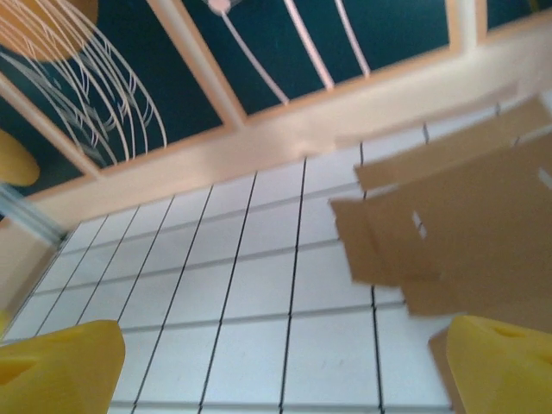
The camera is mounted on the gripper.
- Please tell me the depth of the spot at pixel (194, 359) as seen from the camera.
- ~42.8 centimetres.
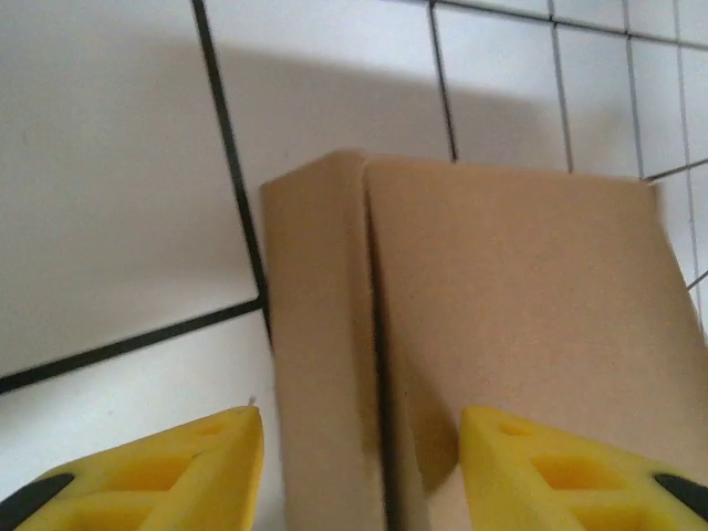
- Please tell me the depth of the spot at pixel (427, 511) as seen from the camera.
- ~8.5 centimetres.
